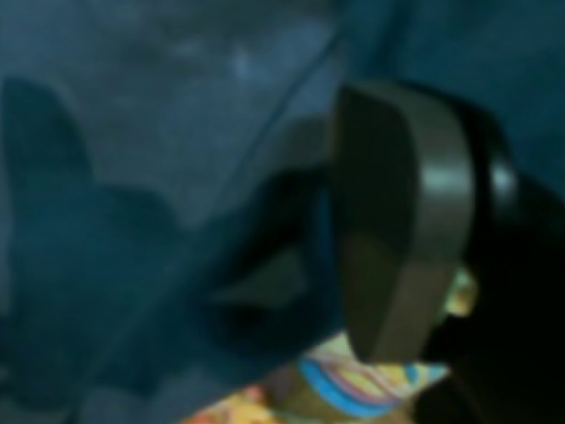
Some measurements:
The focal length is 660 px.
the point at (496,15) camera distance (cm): 12.9
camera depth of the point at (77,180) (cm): 14.8
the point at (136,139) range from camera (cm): 14.4
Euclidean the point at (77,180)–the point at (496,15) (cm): 9.4
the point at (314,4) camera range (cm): 13.2
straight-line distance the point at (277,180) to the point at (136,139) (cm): 3.3
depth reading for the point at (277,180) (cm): 14.5
